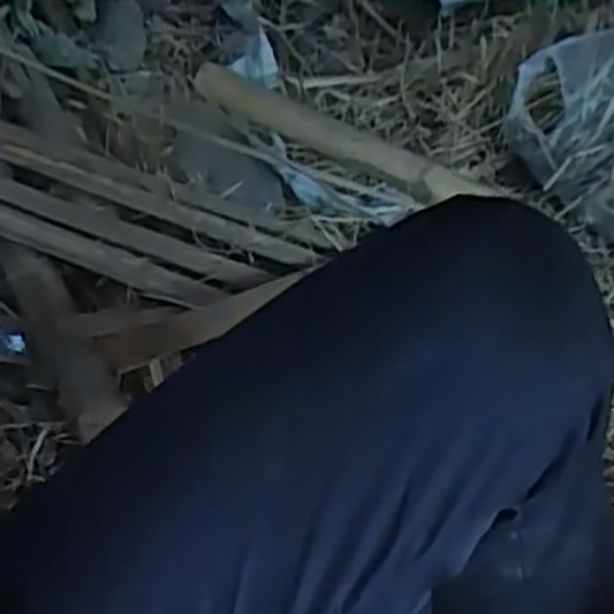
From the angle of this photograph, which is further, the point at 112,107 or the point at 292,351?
the point at 112,107

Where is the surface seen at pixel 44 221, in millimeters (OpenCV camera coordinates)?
(-258, -83, 853)

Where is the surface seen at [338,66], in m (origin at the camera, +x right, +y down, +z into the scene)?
(0.039, -0.315, 1.202)

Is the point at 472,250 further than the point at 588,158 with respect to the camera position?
No

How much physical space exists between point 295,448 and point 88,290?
541 mm

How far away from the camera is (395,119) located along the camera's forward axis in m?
1.124

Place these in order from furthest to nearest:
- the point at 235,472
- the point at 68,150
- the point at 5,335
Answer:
the point at 68,150 > the point at 5,335 > the point at 235,472

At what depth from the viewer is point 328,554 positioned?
1.051 feet

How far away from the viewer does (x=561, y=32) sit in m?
1.032

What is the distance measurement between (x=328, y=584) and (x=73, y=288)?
568 millimetres

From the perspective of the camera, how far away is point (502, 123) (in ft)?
3.462

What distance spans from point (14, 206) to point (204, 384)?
0.568 meters

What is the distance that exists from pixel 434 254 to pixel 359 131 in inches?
30.48

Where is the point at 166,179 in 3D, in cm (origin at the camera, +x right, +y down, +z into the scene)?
(-15.2, -13.5, 94.6)

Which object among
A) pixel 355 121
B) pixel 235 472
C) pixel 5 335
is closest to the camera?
pixel 235 472

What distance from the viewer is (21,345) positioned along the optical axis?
0.815 metres

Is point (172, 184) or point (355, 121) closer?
point (172, 184)

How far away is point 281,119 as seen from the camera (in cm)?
109.5

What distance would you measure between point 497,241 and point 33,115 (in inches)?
28.41

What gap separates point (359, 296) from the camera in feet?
1.167

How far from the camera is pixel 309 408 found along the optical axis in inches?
13.16

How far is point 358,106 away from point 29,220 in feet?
1.523

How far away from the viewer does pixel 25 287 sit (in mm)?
830
